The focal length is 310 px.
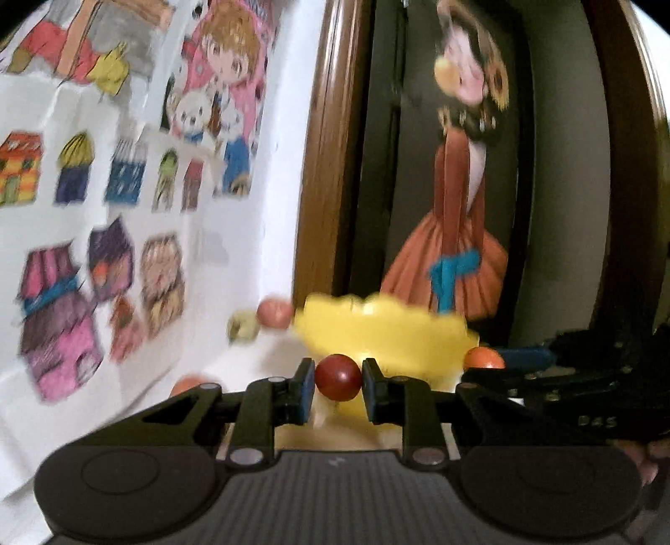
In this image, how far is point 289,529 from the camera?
3.8 cm

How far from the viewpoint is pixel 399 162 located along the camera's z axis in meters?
0.801

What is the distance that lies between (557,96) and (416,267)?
1.233 metres

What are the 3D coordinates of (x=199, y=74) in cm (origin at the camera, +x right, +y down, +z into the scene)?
(-16.1, -25.1, 27.1)

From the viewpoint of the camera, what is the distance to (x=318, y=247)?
59.1cm

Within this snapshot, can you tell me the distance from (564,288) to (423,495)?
1.329 metres

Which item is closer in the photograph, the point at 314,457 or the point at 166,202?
the point at 314,457

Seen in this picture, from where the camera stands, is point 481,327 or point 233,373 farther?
point 481,327

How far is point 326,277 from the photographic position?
604mm

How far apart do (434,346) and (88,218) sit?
1.349 feet

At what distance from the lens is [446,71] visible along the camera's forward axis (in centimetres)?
78.5

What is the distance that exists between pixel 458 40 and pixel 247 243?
1021 millimetres

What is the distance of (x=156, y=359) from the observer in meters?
0.285

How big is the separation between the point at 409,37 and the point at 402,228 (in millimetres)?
629

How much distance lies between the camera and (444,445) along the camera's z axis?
62mm

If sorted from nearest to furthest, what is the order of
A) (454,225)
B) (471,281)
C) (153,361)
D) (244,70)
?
(153,361), (244,70), (454,225), (471,281)

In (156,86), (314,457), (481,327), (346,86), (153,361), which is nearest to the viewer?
(314,457)

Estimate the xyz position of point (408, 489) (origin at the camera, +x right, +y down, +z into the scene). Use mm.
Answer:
(13, 37, 47)

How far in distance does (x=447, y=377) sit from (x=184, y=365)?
0.305 meters

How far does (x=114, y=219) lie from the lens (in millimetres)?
206

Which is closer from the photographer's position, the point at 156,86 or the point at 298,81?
the point at 156,86

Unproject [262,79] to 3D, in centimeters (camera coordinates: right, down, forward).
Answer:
(-12.7, -35.5, 42.9)

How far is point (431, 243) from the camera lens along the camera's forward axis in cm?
91.2
